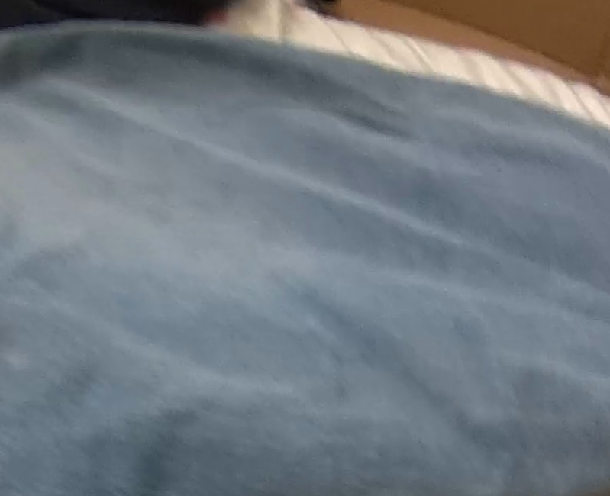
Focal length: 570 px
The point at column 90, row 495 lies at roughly 11.1cm from the camera.
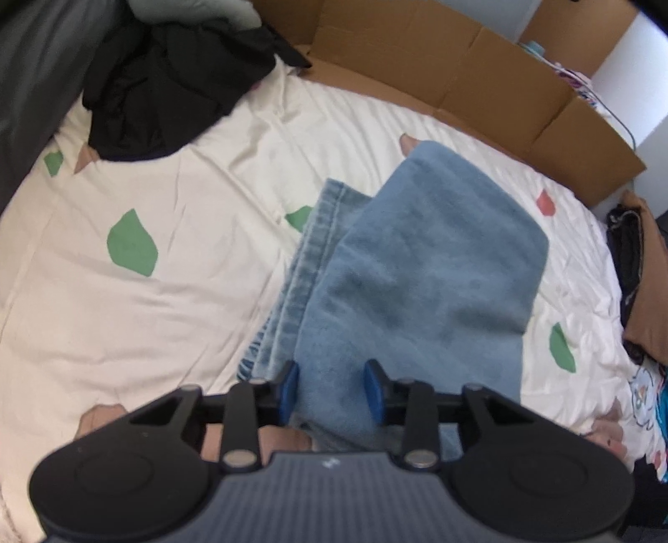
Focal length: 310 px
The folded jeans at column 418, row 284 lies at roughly 23.4cm from the camera.
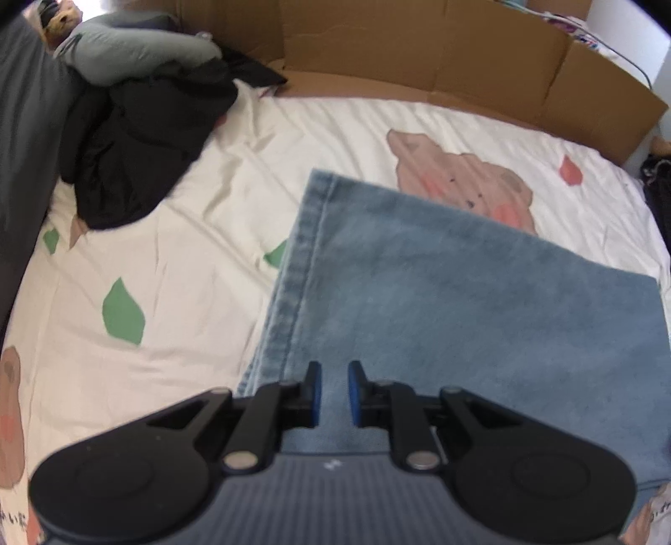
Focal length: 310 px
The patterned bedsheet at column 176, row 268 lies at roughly 27.9cm from the camera.
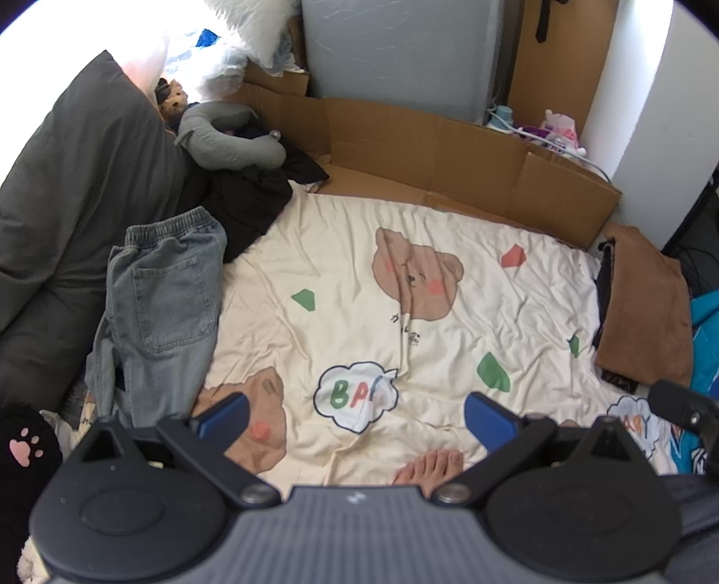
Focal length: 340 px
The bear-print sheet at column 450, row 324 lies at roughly 59.0cm from the camera.
